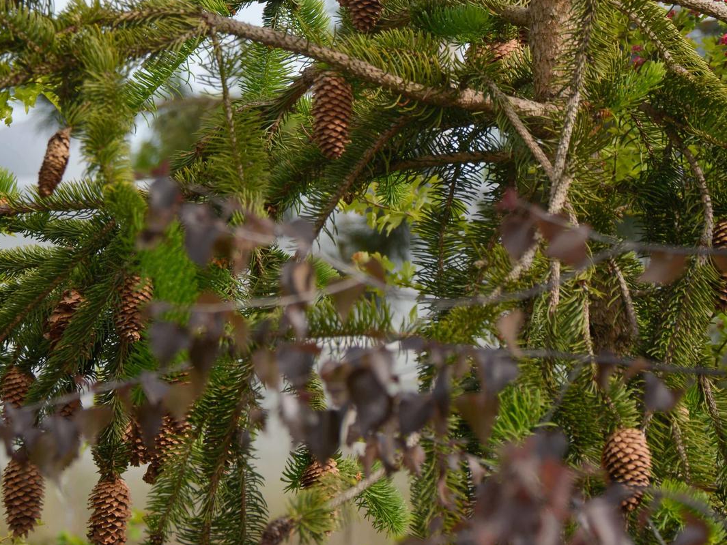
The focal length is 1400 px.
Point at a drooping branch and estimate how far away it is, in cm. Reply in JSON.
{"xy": [371, 72], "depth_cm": 150.9}
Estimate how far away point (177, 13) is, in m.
1.418
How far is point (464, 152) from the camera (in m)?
1.714
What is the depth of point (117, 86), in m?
1.312
